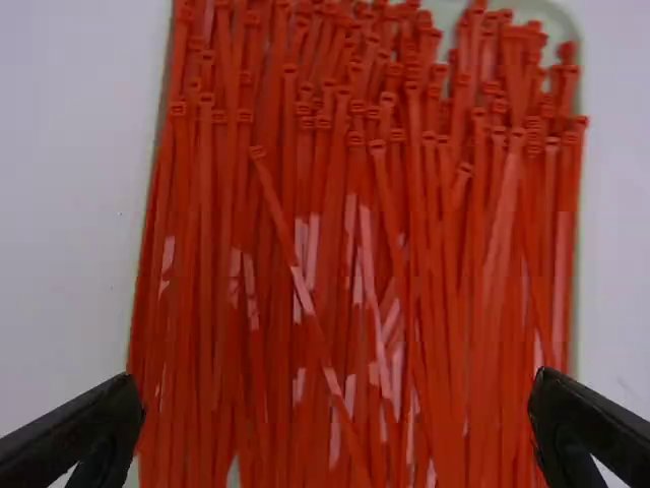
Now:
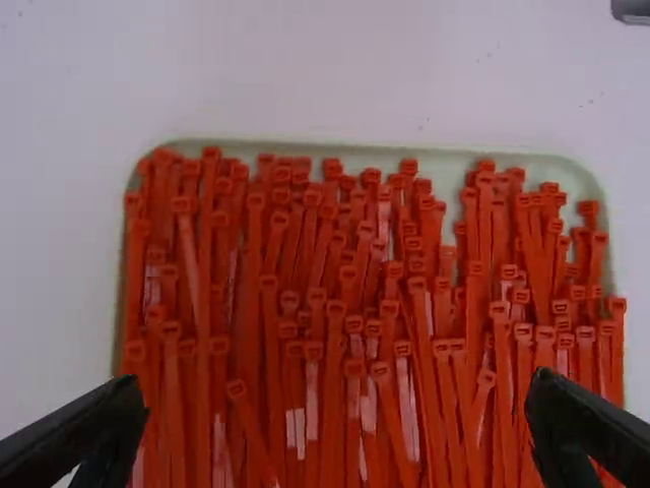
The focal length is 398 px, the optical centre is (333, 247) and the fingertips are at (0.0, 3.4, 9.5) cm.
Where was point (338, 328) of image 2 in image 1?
[344, 109]
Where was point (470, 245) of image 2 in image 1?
[460, 65]
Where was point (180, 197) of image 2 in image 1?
out of view
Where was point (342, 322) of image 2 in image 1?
[348, 104]
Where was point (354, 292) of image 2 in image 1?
[360, 85]
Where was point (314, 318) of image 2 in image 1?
[325, 101]
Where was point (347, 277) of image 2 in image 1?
[355, 71]
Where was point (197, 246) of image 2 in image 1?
[232, 38]
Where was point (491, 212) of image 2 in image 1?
[481, 40]
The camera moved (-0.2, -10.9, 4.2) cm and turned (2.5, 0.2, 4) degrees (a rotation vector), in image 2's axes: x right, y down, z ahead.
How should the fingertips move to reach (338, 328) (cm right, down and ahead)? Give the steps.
Same point in image 1: (344, 109)
Lens distortion: small
With the camera's turn undone = (344, 109) rotated by (-2.5, -0.2, -4) degrees = (334, 128)
Shift in y = 128 - 328 = -200 px
Pixels from centre = 128 - 247 = -119 px
Depth = (focal length · move down - pixels from centre · move ahead) / shift = (398 · (-10.9) - (-119) · 4.2) / (-200) = (-4338.2 - (-499.8)) / (-200) = -3838.4 / (-200) = 19.2 cm
Right of the camera = (x - centre x) · depth / focal length = (338 - 333) · 19.2 / 398 = 0.2 cm
Down from the camera = (y - centre y) · depth / focal length = (328 - 247) · 19.2 / 398 = 3.9 cm
From the fingertips = (right, down, depth) - fingertips = (0.2, 3.9, 19.2) - (0.0, 3.4, 9.5) = (0.2, 0.5, 9.7) cm
Between the fingers? no
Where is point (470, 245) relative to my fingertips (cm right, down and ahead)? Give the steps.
Same point in image 1: (460, 65)
Lens distortion: small
With the camera's turn undone = (460, 65) rotated by (-2.5, -0.2, -4) degrees = (444, 78)
Shift in y = 78 - 245 = -167 px
Pixels from centre = 78 - 247 = -169 px
Depth = (focal length · move down - pixels from centre · move ahead) / shift = (398 · (-10.9) - (-169) · 4.2) / (-167) = (-4338.2 - (-709.8)) / (-167) = -3628.4 / (-167) = 21.7 cm
Right of the camera = (x - centre x) · depth / focal length = (470 - 333) · 21.7 / 398 = 7.5 cm
Down from the camera = (y - centre y) · depth / focal length = (245 - 247) · 21.7 / 398 = -0.1 cm
From the fingertips = (right, down, depth) - fingertips = (7.5, -0.1, 21.7) - (0.0, 3.4, 9.5) = (7.5, -3.5, 12.2) cm
Between the fingers? no
